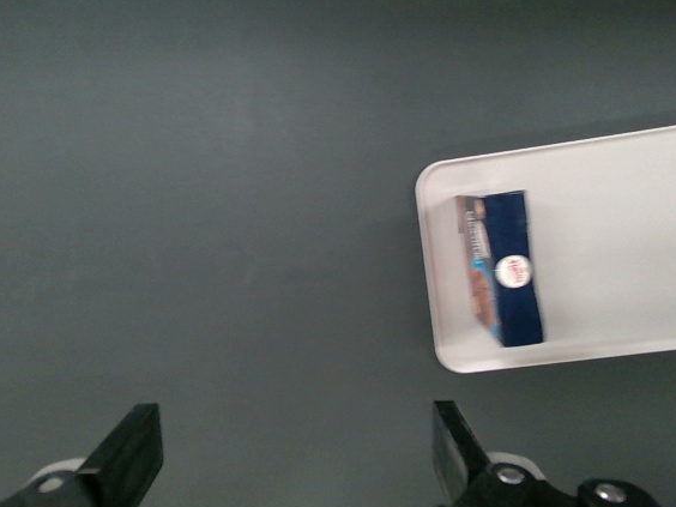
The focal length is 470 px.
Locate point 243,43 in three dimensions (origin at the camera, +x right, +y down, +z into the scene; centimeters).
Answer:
(-10.8, -24.0, 52.7)

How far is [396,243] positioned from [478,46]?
0.784 ft

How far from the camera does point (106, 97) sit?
1.755 ft

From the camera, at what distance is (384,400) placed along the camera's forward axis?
1.858 ft

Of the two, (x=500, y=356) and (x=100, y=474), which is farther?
(x=500, y=356)

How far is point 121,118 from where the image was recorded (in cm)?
53.7

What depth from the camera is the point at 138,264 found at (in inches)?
21.80

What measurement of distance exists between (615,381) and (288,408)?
39.1 centimetres

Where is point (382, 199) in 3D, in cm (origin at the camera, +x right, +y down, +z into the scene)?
(5.2, -6.2, 54.0)

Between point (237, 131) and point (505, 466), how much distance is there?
1.624 feet

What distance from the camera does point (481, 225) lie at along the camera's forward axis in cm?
43.3

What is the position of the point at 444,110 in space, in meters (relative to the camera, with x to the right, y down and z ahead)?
(0.120, -0.161, 0.527)

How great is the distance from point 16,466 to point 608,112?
832mm

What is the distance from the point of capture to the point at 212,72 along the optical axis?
1.740 feet

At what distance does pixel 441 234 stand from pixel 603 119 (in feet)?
0.71

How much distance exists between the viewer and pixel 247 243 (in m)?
0.55

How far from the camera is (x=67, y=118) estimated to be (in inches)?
21.18

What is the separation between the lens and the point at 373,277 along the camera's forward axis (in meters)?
0.55

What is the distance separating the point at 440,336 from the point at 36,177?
0.52 metres
